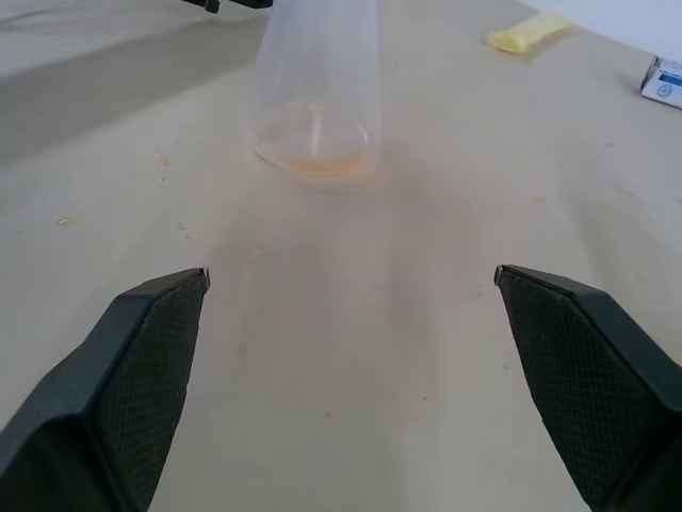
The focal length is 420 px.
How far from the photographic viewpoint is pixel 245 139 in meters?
0.26

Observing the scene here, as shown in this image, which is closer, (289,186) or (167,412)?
(167,412)

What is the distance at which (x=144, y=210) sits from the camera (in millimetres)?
199

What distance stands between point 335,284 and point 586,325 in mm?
121

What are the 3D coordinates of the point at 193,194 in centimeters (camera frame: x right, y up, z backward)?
(-7.2, 3.1, -21.4)

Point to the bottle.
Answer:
[317, 85]

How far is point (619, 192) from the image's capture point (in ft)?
0.93

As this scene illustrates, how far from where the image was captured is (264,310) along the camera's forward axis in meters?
0.17

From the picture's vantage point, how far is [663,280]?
221 millimetres

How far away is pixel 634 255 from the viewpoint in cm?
23.3

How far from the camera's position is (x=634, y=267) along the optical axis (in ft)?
0.74

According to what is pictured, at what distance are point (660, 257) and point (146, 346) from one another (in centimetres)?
27.2

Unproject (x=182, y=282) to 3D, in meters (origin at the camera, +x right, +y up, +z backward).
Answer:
(-0.032, -0.006, -0.088)

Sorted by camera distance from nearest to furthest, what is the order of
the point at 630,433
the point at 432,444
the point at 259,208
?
the point at 630,433 → the point at 432,444 → the point at 259,208

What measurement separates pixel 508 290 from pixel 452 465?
6.5cm

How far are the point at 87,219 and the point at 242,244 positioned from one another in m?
0.07

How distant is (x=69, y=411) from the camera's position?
5.4cm

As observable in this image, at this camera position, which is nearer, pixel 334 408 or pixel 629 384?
pixel 629 384
